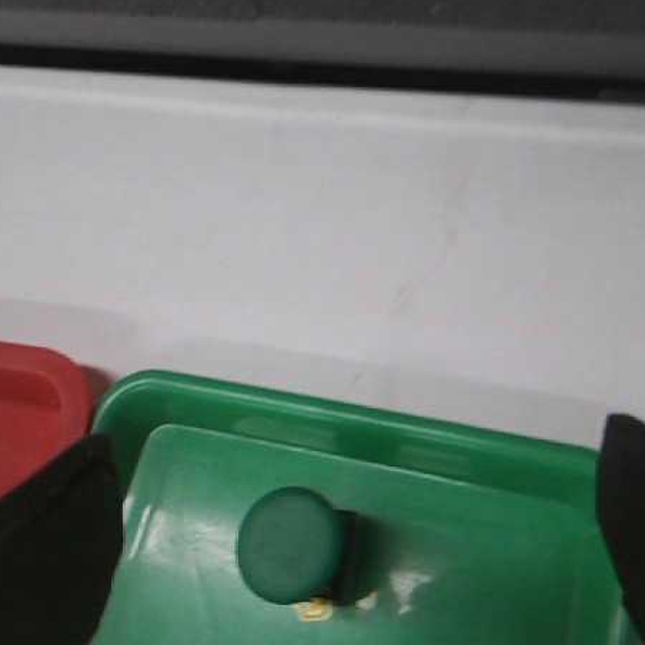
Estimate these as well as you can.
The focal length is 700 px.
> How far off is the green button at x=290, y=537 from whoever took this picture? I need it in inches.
Its depth is about 9.6 in.
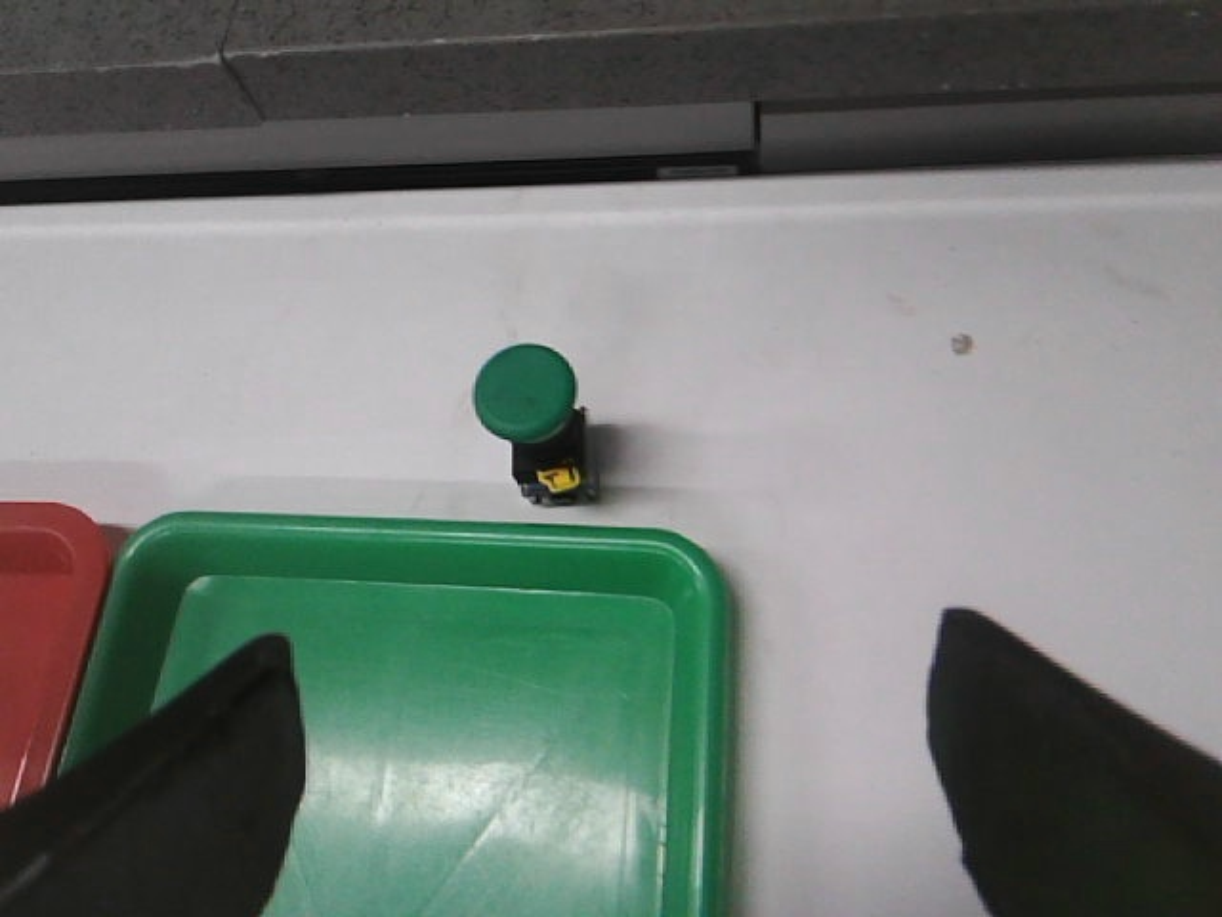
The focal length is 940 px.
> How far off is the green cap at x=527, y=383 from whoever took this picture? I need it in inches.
Its depth is about 13.3 in.
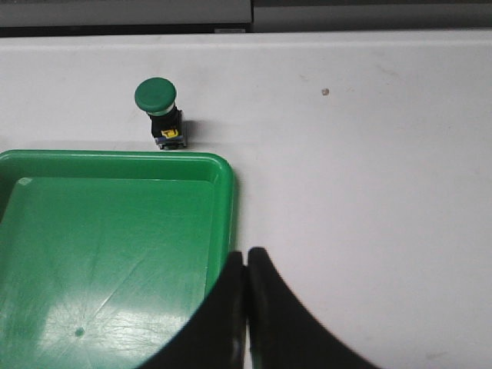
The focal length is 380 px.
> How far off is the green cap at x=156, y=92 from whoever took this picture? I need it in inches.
Its depth is about 13.7 in.
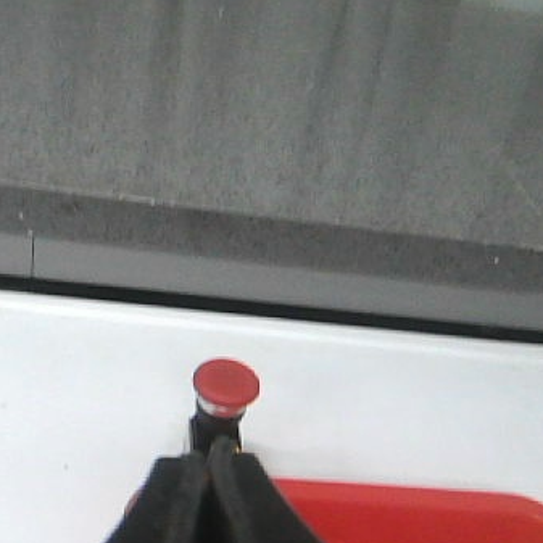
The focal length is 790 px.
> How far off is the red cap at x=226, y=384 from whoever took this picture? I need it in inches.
Its depth is about 17.4 in.
